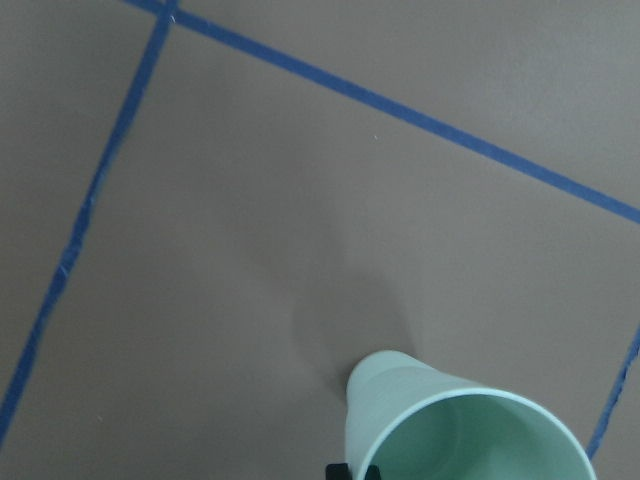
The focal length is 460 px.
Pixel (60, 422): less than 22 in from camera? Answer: yes
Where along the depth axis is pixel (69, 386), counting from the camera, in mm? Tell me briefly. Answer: Relative to the camera, pixel (69, 386) sits at a depth of 298 mm.
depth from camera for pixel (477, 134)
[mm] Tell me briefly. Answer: Relative to the camera, pixel (477, 134) sits at a depth of 308 mm.
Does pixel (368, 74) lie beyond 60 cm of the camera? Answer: no
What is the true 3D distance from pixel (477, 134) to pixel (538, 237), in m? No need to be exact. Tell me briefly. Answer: distance from pixel (477, 134) to pixel (538, 237) is roughly 0.08 m
